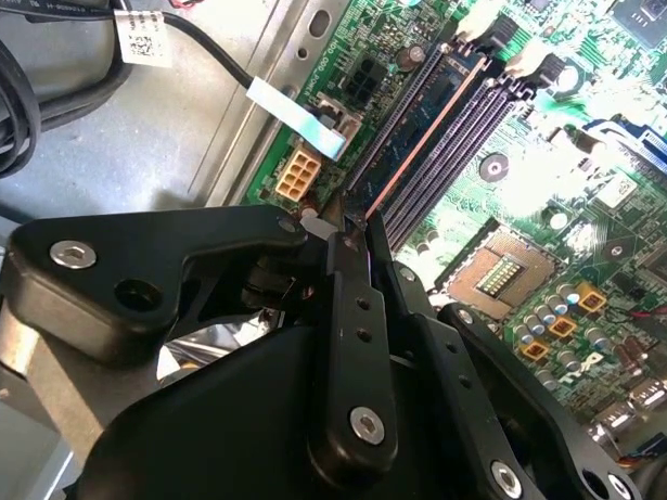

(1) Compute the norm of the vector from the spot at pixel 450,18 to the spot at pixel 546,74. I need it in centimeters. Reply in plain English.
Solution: A straight line from the spot at pixel 450,18 to the spot at pixel 546,74 would be 3.7 centimeters long.
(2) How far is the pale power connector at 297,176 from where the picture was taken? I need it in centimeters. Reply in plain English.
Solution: In this image, the depth of the pale power connector at 297,176 is roughly 15.9 centimeters.
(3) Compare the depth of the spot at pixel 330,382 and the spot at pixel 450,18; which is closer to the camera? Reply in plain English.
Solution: Of the spot at pixel 330,382 and the spot at pixel 450,18, nearest the camera position is the spot at pixel 330,382.
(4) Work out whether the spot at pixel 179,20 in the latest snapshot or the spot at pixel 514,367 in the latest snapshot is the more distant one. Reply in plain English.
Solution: Between the spot at pixel 179,20 in the latest snapshot and the spot at pixel 514,367 in the latest snapshot, the object deeper in the scene is the spot at pixel 179,20 in the latest snapshot.
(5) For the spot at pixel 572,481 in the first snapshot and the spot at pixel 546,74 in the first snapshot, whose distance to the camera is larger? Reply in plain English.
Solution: Looking at the spot at pixel 572,481 in the first snapshot and the spot at pixel 546,74 in the first snapshot, the one further back is the spot at pixel 546,74 in the first snapshot.
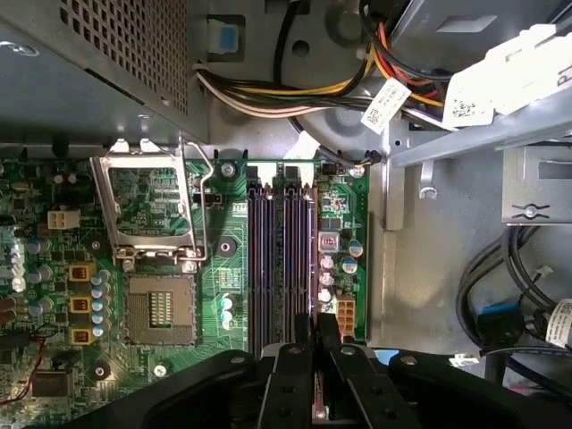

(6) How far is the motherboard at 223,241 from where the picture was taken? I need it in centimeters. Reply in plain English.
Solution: The motherboard at 223,241 lies at roughly 20.1 centimeters from the camera.
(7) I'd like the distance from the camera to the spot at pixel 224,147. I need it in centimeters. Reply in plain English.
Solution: The spot at pixel 224,147 appears at a camera distance of 20.7 centimeters.
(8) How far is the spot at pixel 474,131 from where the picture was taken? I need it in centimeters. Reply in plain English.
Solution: Looking through the camera, the spot at pixel 474,131 is about 10.6 centimeters away.
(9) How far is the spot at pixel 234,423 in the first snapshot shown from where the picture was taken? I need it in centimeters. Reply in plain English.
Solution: Measured from the camera, the spot at pixel 234,423 in the first snapshot shown is 6.3 centimeters away.
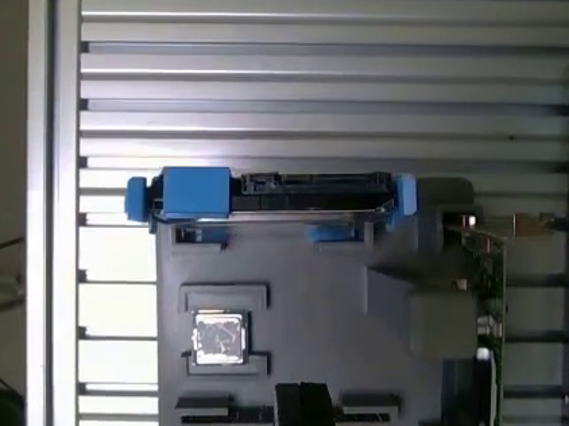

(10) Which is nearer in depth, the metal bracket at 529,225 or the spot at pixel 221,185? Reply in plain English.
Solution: Comparing the metal bracket at 529,225 with the spot at pixel 221,185, the nearer to the camera is the spot at pixel 221,185.
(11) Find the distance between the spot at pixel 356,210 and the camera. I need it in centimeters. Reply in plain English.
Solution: By my estimate, the spot at pixel 356,210 is 21.5 centimeters from the camera.
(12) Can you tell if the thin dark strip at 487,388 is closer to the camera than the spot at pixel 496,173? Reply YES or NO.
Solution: YES.
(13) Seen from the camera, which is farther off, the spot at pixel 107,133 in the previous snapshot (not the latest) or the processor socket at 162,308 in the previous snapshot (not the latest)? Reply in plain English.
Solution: Measured from the camera, the farther of the spot at pixel 107,133 in the previous snapshot (not the latest) and the processor socket at 162,308 in the previous snapshot (not the latest) is the processor socket at 162,308 in the previous snapshot (not the latest).
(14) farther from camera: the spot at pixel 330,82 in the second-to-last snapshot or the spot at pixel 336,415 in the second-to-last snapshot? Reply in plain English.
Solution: Measured from the camera, the farther of the spot at pixel 330,82 in the second-to-last snapshot and the spot at pixel 336,415 in the second-to-last snapshot is the spot at pixel 330,82 in the second-to-last snapshot.
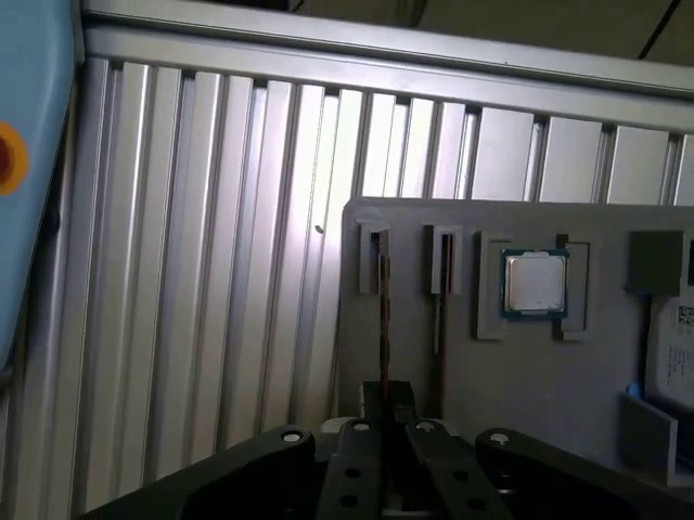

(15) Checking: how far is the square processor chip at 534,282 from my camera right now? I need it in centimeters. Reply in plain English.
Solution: The camera sees the square processor chip at 534,282 at a depth of 22.5 centimeters.
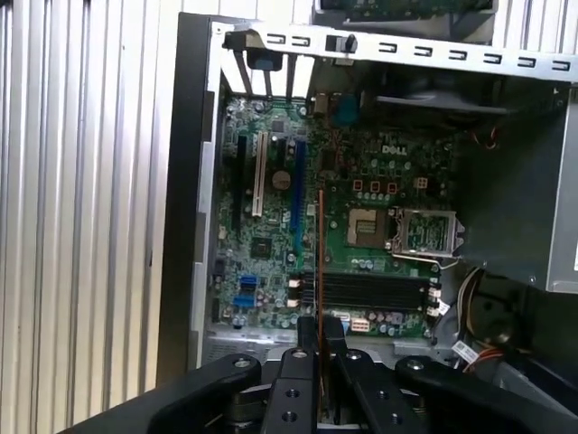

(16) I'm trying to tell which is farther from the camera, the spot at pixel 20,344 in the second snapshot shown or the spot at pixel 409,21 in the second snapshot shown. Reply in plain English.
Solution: Looking at the spot at pixel 20,344 in the second snapshot shown and the spot at pixel 409,21 in the second snapshot shown, the one further back is the spot at pixel 20,344 in the second snapshot shown.
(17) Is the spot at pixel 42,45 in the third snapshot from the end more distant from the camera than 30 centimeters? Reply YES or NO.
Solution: YES.
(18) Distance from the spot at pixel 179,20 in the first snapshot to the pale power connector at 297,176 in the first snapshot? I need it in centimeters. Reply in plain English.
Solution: The pale power connector at 297,176 in the first snapshot and the spot at pixel 179,20 in the first snapshot sit about 6.2 centimeters from each other.
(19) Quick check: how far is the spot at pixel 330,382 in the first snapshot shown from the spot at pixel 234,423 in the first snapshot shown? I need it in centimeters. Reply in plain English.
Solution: Going straight from the spot at pixel 330,382 in the first snapshot shown to the spot at pixel 234,423 in the first snapshot shown covers 1.6 centimeters.
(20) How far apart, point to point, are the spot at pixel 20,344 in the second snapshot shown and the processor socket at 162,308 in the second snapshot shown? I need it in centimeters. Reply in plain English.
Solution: A string stretched from the spot at pixel 20,344 in the second snapshot shown to the processor socket at 162,308 in the second snapshot shown would measure 8.6 centimeters.
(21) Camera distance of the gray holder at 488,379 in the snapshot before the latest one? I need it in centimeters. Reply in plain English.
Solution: By my estimate, the gray holder at 488,379 in the snapshot before the latest one is 23.9 centimeters from the camera.
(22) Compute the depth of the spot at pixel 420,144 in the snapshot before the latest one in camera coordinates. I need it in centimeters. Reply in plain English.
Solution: The camera sees the spot at pixel 420,144 in the snapshot before the latest one at a depth of 23.8 centimeters.
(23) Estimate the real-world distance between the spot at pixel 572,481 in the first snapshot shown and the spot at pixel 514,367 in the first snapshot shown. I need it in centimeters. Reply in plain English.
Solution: The real-world distance between the spot at pixel 572,481 in the first snapshot shown and the spot at pixel 514,367 in the first snapshot shown is approximately 3.1 centimeters.
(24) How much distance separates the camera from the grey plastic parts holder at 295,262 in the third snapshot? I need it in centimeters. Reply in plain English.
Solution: From the lens, the grey plastic parts holder at 295,262 in the third snapshot is about 36.0 centimeters away.
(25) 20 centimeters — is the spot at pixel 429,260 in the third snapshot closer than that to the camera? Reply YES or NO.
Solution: NO.
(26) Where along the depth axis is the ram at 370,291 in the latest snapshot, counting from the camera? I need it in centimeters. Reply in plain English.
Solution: The z-distance from the camera to the ram at 370,291 in the latest snapshot is 38.2 centimeters.
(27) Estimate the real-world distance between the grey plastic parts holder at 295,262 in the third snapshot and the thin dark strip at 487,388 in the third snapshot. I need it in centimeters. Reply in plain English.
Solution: The distance separating the grey plastic parts holder at 295,262 in the third snapshot and the thin dark strip at 487,388 in the third snapshot is roughly 13.9 centimeters.
